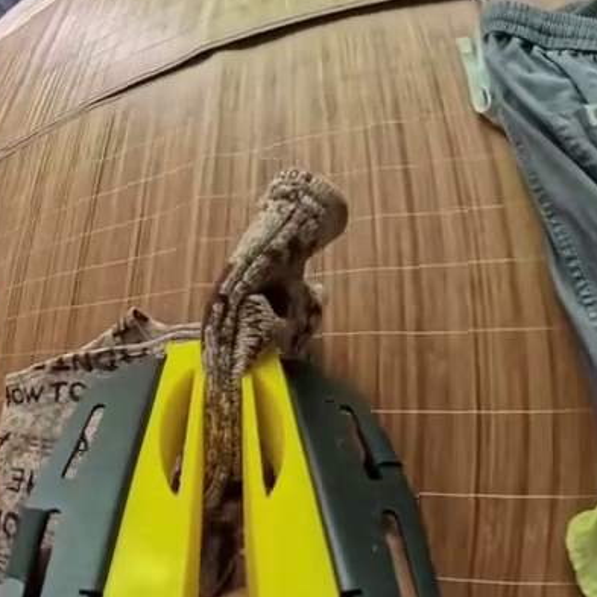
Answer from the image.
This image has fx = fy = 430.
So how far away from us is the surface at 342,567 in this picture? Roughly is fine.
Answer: 6 centimetres
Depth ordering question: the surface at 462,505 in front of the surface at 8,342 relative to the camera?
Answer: yes
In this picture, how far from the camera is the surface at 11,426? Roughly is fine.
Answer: 44 centimetres
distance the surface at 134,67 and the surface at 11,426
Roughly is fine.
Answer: 58 centimetres
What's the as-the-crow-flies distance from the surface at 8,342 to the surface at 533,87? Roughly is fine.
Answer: 71 centimetres
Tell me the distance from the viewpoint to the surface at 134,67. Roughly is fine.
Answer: 62 centimetres
